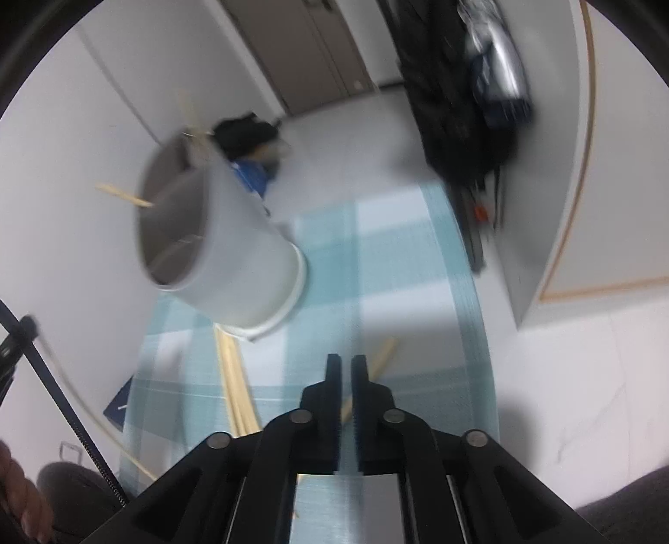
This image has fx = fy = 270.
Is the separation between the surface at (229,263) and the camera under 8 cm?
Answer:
no
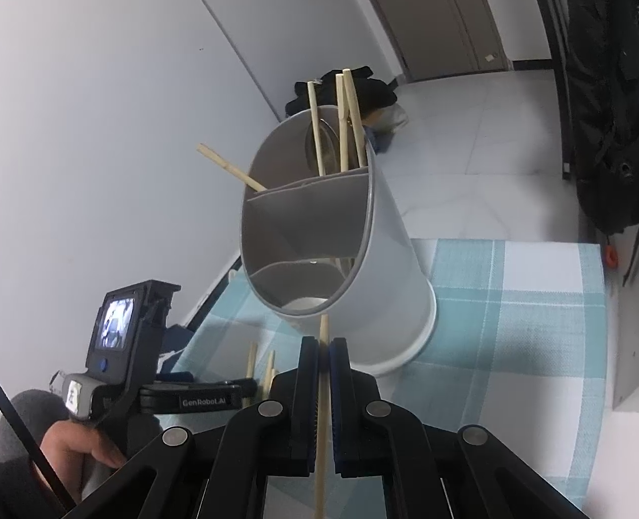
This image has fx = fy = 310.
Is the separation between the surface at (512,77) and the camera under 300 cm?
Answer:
yes
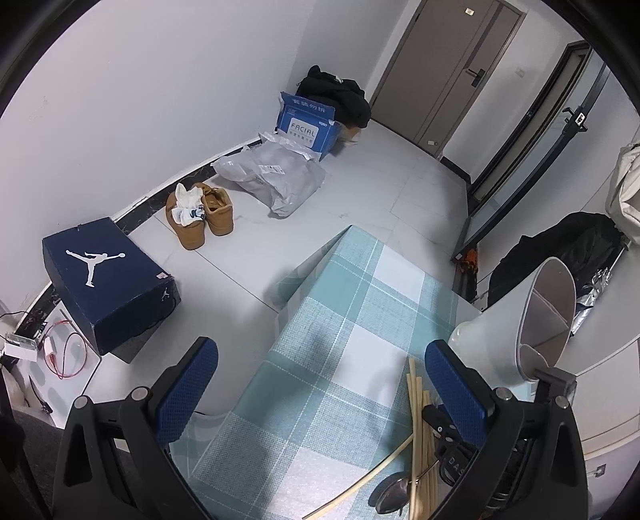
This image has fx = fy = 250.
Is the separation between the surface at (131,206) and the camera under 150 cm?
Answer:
yes
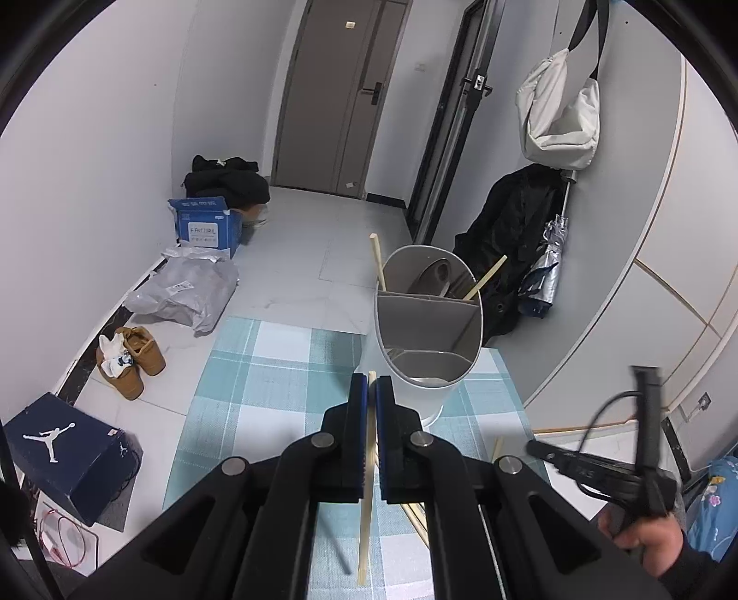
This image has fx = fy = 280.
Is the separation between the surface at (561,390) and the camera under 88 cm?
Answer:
yes
